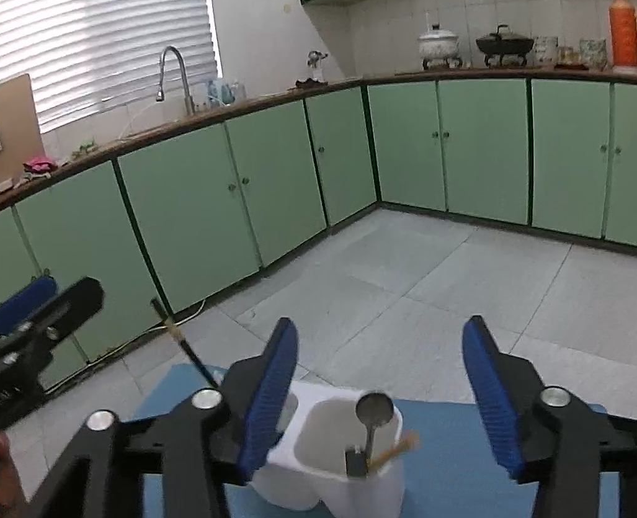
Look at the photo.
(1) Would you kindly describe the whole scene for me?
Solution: This is a kitchen with a long run of green units under a brown countertop, which turns a corner below a window. A tap stands on the left part of the counter, and two pots are on the far part. In the foreground, black and blue grippers are near a white container holding utensils, with a blue surface beneath it.
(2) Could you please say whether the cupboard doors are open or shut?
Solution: The cupboard doors in view are shut.
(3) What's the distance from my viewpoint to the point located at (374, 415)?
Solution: 0.27 m, roughly.
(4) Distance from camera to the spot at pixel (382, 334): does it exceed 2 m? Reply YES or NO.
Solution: NO
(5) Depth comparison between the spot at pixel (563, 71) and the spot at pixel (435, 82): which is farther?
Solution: Farther: the spot at pixel (435, 82)
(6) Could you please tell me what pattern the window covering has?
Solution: It has a pattern of horizontal slats running across it.
